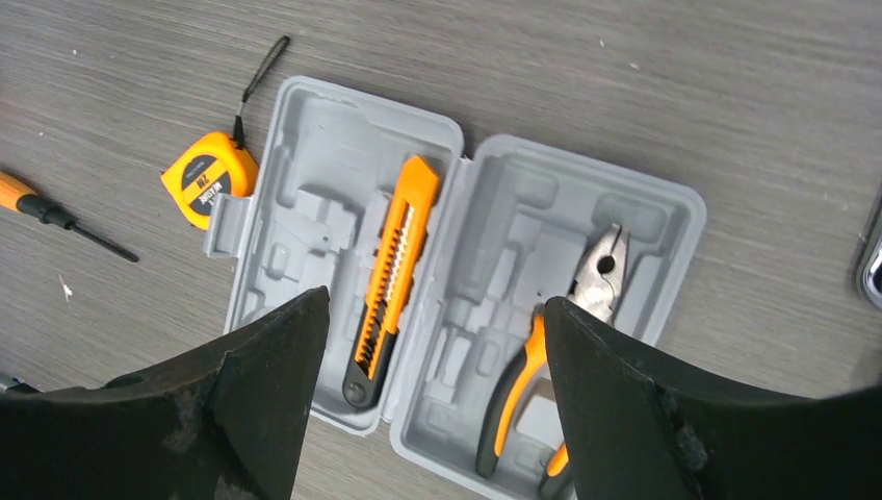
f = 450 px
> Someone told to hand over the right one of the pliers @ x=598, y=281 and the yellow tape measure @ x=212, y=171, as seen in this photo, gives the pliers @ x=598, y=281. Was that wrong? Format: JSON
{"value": "no"}
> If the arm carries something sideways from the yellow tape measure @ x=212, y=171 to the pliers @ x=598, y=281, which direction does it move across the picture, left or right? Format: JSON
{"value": "right"}
